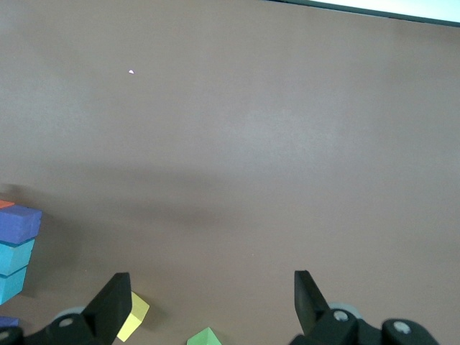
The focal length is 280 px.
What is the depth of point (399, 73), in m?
0.590
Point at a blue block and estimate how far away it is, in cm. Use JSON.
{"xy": [19, 221], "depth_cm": 55.8}
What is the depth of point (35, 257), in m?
0.624
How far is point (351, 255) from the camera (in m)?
0.621
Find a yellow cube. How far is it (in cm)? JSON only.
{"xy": [139, 309], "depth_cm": 60.1}
